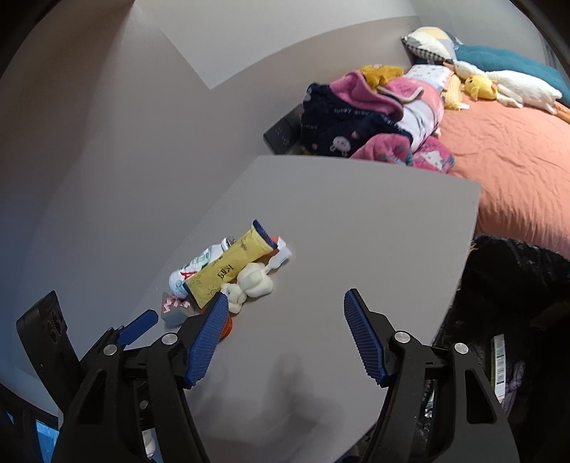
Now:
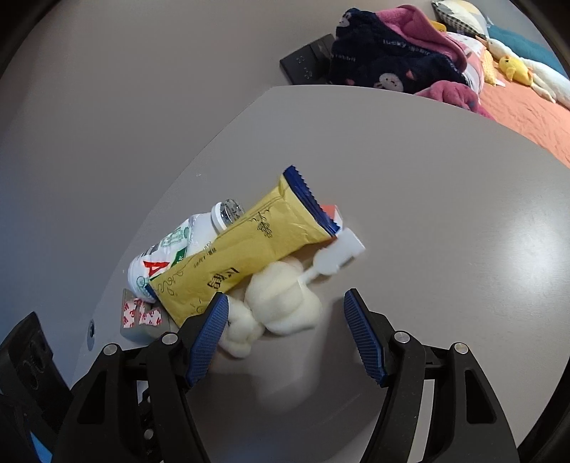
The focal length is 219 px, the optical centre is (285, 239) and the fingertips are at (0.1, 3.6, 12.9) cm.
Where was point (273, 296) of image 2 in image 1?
[247, 275]
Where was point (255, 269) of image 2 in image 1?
[240, 267]
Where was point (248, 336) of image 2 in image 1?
[238, 298]
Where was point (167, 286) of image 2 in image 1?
[196, 279]
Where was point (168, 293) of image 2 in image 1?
[196, 283]
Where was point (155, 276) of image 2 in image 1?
[188, 278]
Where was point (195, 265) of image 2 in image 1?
[212, 266]
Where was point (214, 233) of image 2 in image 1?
[222, 252]
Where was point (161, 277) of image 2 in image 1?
[192, 277]
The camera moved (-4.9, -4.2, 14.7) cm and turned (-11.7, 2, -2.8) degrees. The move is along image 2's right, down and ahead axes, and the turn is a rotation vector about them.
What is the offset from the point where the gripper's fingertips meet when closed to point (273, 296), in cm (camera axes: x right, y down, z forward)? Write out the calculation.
Same point in image 1: (247, 275)
Lens distortion: small
Without the rotation = (247, 275) rotated by (11.7, -2, 2.8) degrees = (239, 228)
Shift in y = 228 - 296 = -68 px
Pixels from centre = 228 - 239 = -11 px
Depth = (focal length * move down - pixels from centre * move ahead) / shift = (219 * (-4.2) - (-11) * 14.7) / (-68) = (-919.8 - (-161.7)) / (-68) = -758.1 / (-68) = 11.1 cm
Right of the camera = (x - centre x) * depth / focal length = (273 - 285) * 11.1 / 219 = -0.6 cm
Down from the camera = (y - centre y) * depth / focal length = (296 - 239) * 11.1 / 219 = 2.9 cm
Offset = (right, down, depth) - fingertips = (-0.6, 2.9, 11.1) - (0.1, 3.6, 12.9) = (-0.7, -0.7, -1.8) cm
If I closed now, would that point be between the fingertips? maybe
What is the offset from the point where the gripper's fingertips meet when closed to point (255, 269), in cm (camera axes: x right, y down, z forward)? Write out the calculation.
Same point in image 1: (240, 267)
Lens distortion: small
Without the rotation = (240, 267) rotated by (11.7, -2, 2.8) degrees = (232, 220)
Shift in y = 220 - 269 = -49 px
Pixels from centre = 220 - 239 = -19 px
Depth = (focal length * move down - pixels from centre * move ahead) / shift = (219 * (-4.2) - (-19) * 14.7) / (-49) = (-919.8 - (-279.3)) / (-49) = -640.5 / (-49) = 13.1 cm
Right of the camera = (x - centre x) * depth / focal length = (255 - 285) * 13.1 / 219 = -1.8 cm
Down from the camera = (y - centre y) * depth / focal length = (269 - 239) * 13.1 / 219 = 1.8 cm
Offset = (right, down, depth) - fingertips = (-1.8, 1.8, 13.1) - (0.1, 3.6, 12.9) = (-1.9, -1.8, 0.2) cm
If I closed now, would that point be between the fingertips? maybe
